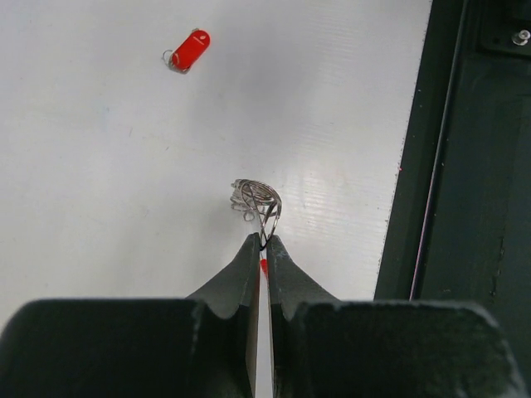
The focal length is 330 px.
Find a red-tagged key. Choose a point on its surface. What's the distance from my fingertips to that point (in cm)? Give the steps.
Where the fingertips would meet: at (263, 241), depth ~ 14.9 cm
Red-tagged key: at (187, 50), depth ~ 33.0 cm
Ahead = object depth - fingertip depth = 33.0 - 14.9 = 18.1 cm
Right of the fingertips ~ -8.0 cm
Down from the fingertips ~ -17.4 cm
Straight-line distance = sqrt(ahead**2 + right**2 + down**2) = sqrt(18.1**2 + (-8.0)**2 + (-17.4)**2) = 26.4 cm
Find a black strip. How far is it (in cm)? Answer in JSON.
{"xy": [465, 166], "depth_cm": 30.3}
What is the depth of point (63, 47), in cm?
34.7
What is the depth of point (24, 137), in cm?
33.5
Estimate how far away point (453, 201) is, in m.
0.298
